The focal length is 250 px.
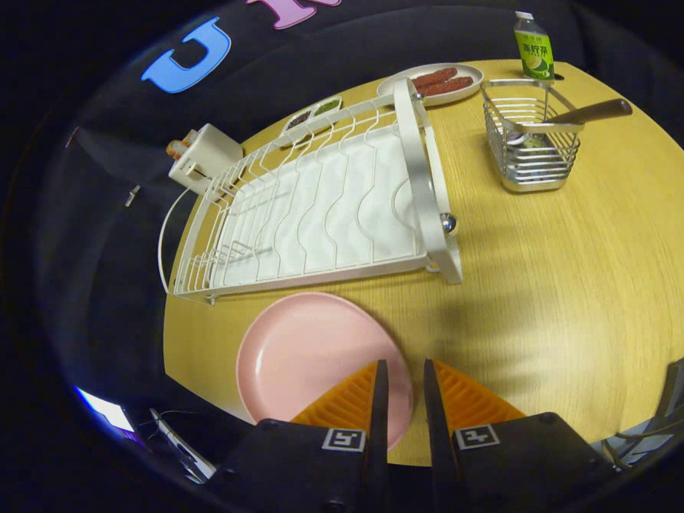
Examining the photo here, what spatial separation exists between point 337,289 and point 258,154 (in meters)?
0.285

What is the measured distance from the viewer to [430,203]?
12.6cm

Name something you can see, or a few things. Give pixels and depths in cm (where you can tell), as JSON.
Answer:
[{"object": "spoon", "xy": [568, 117], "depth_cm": 9.3}, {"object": "bench", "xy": [599, 284], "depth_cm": 12.2}, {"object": "wire basket", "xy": [534, 150]}, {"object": "green bottle", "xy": [534, 48]}, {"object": "white dish rack", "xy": [322, 209], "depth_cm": 32.2}, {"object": "pink plate", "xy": [307, 354], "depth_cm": 23.8}]

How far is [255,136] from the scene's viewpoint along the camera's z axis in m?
0.660

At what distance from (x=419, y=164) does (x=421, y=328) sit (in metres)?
0.152

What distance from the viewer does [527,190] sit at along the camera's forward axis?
179mm

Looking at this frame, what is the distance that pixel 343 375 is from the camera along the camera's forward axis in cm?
20.8

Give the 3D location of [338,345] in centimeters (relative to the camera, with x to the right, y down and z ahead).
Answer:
(-0.7, 9.4, 22.3)

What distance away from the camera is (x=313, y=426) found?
71 mm

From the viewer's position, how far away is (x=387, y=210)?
268 millimetres

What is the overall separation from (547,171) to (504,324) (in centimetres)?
16.0

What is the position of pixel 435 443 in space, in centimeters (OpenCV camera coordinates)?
(2.6, 7.5, 5.9)

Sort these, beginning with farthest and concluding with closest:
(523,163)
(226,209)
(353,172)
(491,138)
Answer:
(226,209) > (353,172) > (491,138) > (523,163)

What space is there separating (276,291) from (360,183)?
190mm

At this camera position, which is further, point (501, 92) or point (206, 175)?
point (206, 175)

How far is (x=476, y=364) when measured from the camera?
16.0 cm

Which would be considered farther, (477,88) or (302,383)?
(477,88)

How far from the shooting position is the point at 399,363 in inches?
7.05
